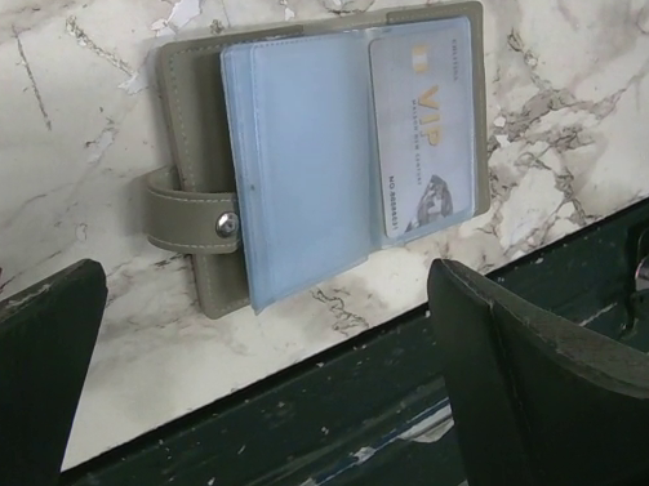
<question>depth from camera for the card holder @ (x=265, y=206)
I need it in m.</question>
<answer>approx. 0.195 m</answer>
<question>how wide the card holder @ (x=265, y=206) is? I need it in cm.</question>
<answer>approx. 9.9 cm</answer>
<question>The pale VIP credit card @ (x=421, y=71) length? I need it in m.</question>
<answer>approx. 0.086 m</answer>
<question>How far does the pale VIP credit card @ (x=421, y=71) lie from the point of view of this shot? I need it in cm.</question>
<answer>approx. 23.9 cm</answer>
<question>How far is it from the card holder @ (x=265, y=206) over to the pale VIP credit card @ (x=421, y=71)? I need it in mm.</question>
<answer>approx. 97 mm</answer>
